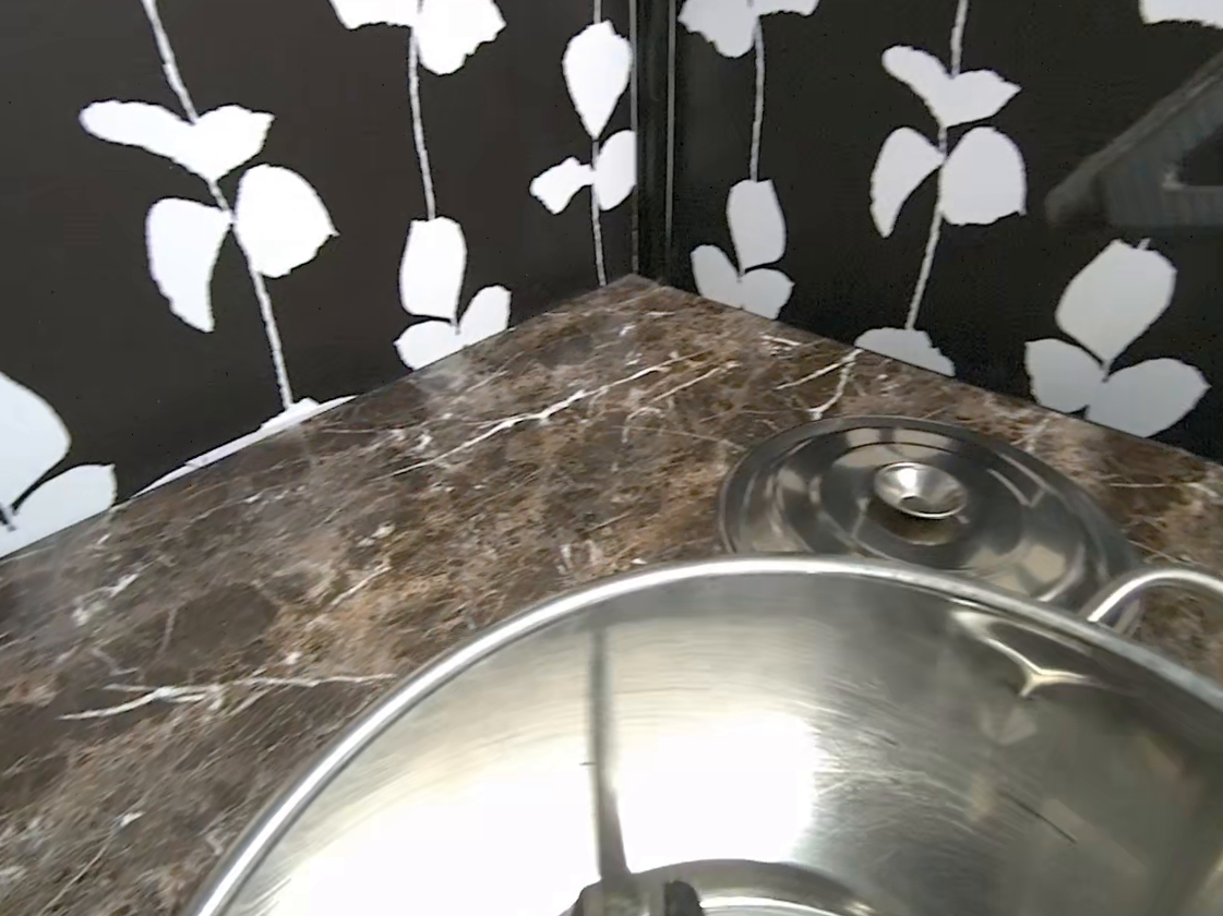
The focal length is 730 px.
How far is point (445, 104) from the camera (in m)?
0.645
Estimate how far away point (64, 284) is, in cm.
47.7
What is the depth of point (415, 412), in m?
0.618
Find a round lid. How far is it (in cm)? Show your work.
Position in the image: (915, 492)
Endpoints: (733, 469), (1123, 536)
Size in the image = sqrt((1123 - 733)^2 + (536 - 469)^2) = 396 px
Actual size ≈ 26.0 cm
Depth = focal length * actual size / size in the image = 730 * 26.0 / 396 = 47.9 cm
